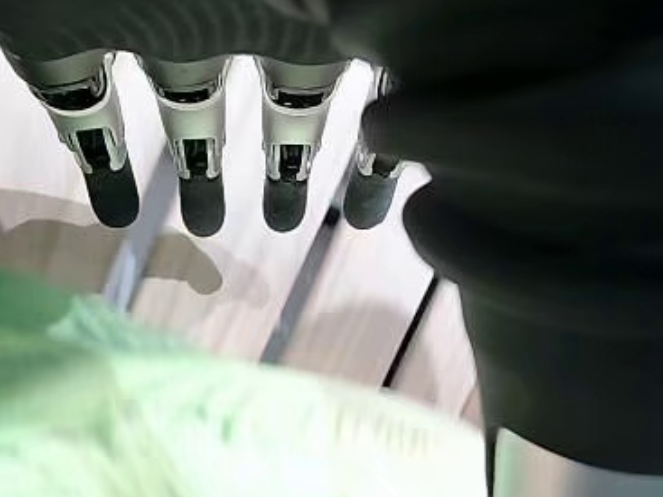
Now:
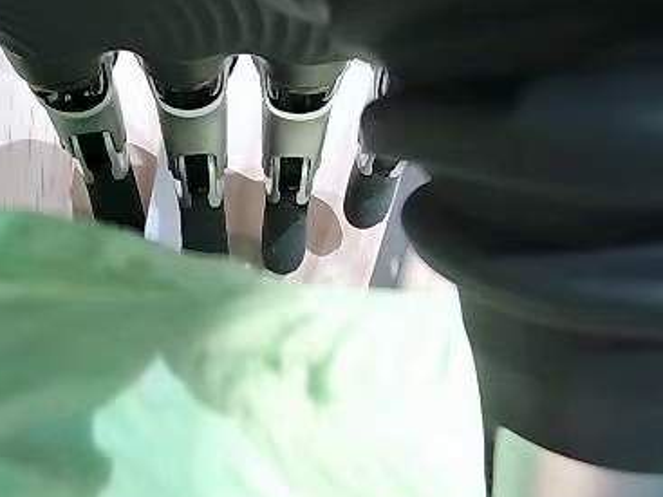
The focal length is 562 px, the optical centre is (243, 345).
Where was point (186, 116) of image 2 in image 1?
on the gripper
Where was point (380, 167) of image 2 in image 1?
on the gripper
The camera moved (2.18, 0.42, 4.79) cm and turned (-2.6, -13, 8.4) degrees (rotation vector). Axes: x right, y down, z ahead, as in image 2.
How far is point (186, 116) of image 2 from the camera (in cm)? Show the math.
Match in image 1: it moves with the camera, so can't triangulate
Depth by eye ≈ 14.0 cm
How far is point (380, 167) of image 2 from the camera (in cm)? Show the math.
Match in image 1: it moves with the camera, so can't triangulate
Depth by eye ≈ 14.9 cm
